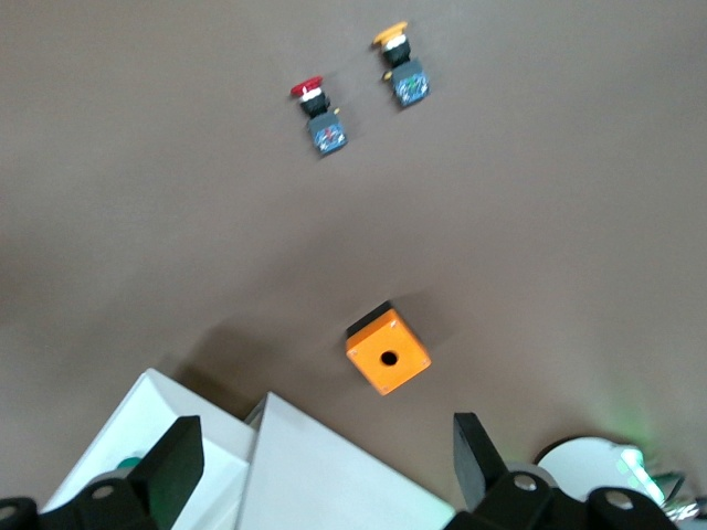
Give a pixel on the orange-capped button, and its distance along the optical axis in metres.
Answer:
(399, 62), 0.456 metres

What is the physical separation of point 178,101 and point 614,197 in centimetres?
53.4

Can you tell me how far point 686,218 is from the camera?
1.774 feet

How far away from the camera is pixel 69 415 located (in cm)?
59.3

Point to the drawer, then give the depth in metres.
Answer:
(141, 417), 0.499 metres

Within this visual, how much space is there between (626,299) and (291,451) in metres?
0.482

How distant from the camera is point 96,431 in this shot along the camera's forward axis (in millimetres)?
602

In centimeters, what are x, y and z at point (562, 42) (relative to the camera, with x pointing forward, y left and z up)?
(47.4, -23.1, 25.1)

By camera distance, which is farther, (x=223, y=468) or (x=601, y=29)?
(x=223, y=468)

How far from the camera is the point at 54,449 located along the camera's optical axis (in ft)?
2.000

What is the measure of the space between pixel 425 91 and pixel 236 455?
1.457 ft

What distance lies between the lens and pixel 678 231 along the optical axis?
546mm

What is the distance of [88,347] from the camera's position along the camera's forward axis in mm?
564

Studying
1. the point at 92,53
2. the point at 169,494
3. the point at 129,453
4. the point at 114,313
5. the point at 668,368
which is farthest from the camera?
the point at 668,368

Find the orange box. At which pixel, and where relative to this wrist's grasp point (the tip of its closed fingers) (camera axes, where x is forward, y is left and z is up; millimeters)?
[387, 353], offset (361, -49, -47)

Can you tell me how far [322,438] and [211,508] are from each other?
16.2 centimetres

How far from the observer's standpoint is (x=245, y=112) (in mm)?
483

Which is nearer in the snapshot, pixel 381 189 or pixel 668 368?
pixel 381 189

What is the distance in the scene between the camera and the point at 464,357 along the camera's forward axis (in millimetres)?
590

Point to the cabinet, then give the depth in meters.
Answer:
(330, 475), 0.529 meters

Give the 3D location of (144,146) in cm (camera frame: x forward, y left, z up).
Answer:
(49.1, 24.5, 13.9)

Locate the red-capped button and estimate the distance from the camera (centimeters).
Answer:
[317,113], 46.7 centimeters
